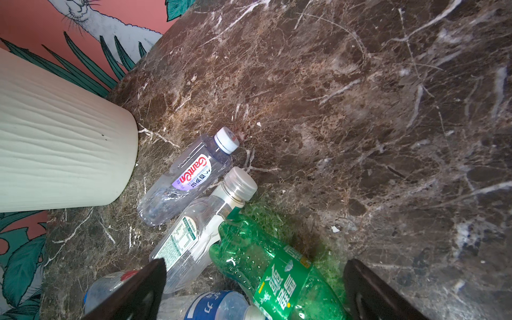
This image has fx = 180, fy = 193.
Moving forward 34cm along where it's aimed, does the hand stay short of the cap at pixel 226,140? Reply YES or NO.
NO
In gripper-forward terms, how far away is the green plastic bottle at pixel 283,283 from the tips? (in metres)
0.032m more.
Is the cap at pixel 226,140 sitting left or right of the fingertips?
That's left.
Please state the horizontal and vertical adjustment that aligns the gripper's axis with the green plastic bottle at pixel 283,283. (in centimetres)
It's 2.6cm right and 6.4cm down.
